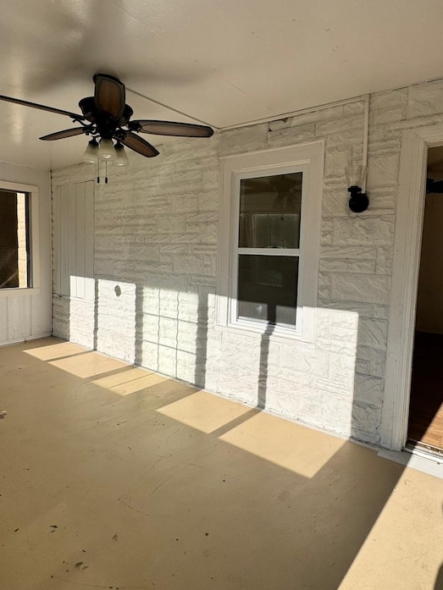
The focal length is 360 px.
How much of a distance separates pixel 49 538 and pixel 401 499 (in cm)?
190

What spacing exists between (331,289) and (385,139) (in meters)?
1.13

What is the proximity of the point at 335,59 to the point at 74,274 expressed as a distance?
426cm

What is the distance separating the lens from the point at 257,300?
129 inches

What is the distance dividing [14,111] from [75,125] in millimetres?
523

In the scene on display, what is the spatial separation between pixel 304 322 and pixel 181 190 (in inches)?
72.3

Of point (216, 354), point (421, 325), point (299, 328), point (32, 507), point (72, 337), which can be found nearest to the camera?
point (32, 507)

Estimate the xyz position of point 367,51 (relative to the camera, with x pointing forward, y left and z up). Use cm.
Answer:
(191, -80, 135)

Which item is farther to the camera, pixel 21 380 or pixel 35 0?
pixel 21 380

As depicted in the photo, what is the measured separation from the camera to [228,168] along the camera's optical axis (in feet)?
10.8

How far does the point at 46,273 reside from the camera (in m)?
5.47

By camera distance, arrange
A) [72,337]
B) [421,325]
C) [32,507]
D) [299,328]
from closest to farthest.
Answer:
[32,507], [299,328], [72,337], [421,325]

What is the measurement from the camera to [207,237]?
11.4ft

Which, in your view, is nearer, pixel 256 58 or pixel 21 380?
pixel 256 58

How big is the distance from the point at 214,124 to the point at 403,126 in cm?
156

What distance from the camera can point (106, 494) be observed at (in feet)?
6.91

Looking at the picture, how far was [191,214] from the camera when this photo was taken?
3591 millimetres

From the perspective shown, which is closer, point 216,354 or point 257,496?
point 257,496

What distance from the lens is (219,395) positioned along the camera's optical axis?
138 inches

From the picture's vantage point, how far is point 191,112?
113 inches

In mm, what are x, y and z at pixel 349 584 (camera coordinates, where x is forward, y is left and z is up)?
(1576, -544, -1228)

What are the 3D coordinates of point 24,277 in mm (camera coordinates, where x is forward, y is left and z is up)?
(5320, 2919, 274)

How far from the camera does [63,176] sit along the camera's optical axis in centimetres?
512
